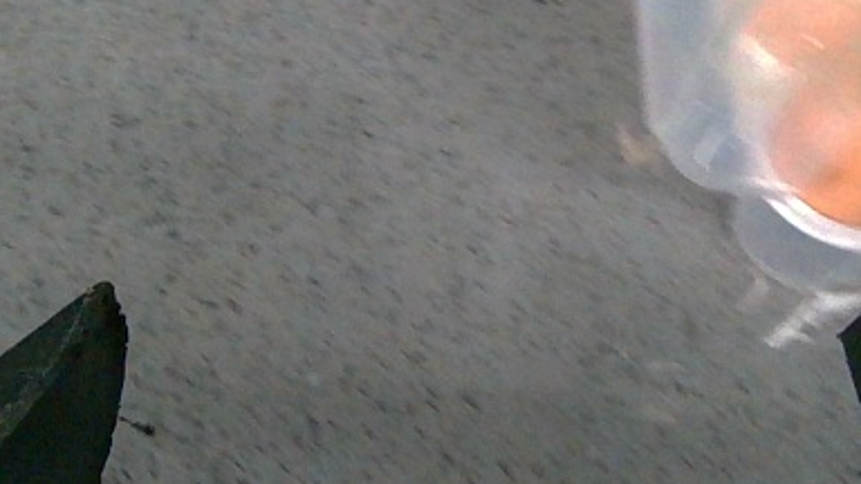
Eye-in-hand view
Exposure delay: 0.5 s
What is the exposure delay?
0.5 seconds

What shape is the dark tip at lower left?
A pointed wedge

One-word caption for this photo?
Container

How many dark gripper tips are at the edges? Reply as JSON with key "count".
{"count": 2}

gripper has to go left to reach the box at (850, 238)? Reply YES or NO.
NO

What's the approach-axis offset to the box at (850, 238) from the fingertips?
Approximately 91 mm

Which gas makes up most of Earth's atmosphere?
Nitrogen

